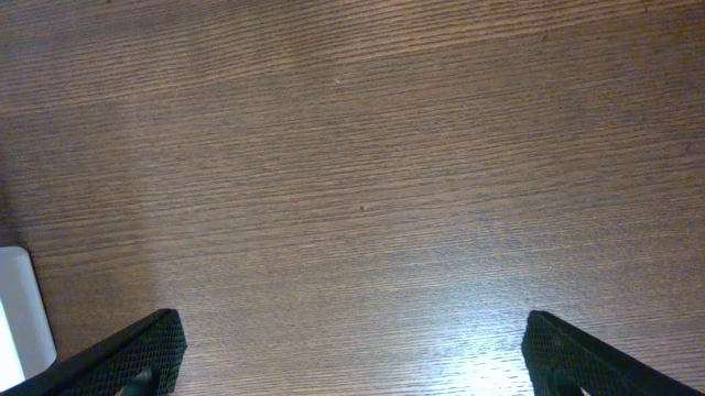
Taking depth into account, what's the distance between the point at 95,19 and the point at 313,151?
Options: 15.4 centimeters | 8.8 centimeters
15.4 centimeters
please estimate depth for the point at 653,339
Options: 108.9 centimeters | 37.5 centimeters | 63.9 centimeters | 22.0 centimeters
22.0 centimeters
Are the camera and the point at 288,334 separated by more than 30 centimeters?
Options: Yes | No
No
